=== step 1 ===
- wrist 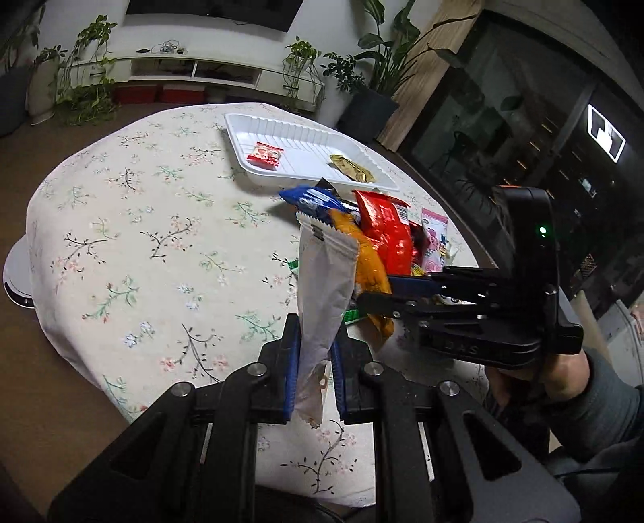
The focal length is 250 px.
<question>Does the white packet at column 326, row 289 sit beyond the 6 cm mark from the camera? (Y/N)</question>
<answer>Y</answer>
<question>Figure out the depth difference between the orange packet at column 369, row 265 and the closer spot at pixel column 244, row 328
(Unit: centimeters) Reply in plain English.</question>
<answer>The orange packet at column 369, row 265 sits 3.3 cm further back.</answer>
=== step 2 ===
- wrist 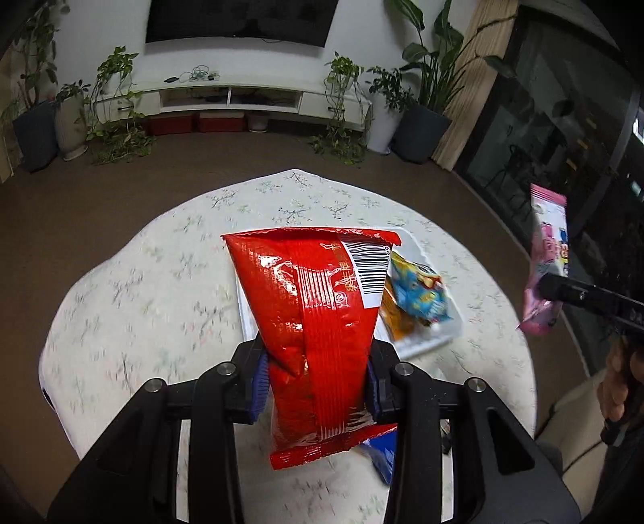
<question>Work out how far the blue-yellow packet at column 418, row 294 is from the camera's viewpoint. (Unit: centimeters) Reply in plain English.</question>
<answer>26.6 cm.</answer>
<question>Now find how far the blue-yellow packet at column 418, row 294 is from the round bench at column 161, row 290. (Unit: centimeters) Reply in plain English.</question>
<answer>Somewhere around 29.8 cm.</answer>
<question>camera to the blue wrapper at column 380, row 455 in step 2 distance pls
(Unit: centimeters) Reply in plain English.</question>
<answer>I'd say 17.9 cm.</answer>
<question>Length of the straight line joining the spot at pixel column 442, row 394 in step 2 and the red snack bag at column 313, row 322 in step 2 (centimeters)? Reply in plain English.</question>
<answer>Best guess: 5.4 cm.</answer>
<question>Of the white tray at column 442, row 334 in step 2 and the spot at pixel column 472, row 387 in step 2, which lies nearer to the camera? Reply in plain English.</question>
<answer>The spot at pixel column 472, row 387 in step 2, I think.</answer>
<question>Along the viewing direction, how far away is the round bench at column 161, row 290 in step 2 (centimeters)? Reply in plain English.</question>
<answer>24.9 cm from the camera.</answer>
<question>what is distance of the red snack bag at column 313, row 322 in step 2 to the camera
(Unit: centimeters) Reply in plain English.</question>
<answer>Around 8.8 cm.</answer>
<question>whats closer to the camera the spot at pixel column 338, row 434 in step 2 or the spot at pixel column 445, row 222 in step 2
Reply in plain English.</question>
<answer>It's the spot at pixel column 338, row 434 in step 2.</answer>
